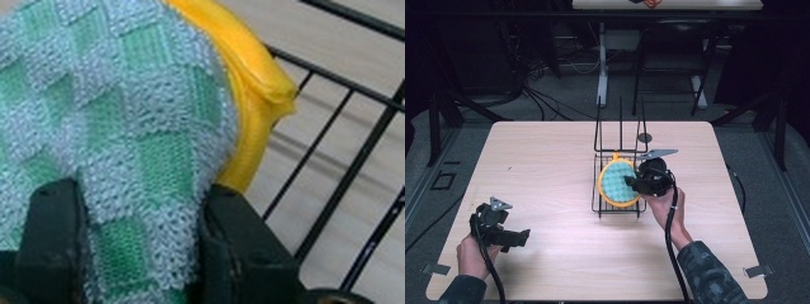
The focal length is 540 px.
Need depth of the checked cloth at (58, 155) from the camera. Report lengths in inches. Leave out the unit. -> 4.3
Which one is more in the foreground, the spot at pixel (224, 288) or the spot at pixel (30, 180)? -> spot at pixel (224, 288)
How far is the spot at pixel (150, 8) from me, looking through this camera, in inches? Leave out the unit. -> 4.3
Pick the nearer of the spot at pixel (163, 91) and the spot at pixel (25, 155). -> spot at pixel (163, 91)
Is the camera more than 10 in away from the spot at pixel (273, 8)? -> yep
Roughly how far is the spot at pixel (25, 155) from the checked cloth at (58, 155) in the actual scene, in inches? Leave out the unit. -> 0.5
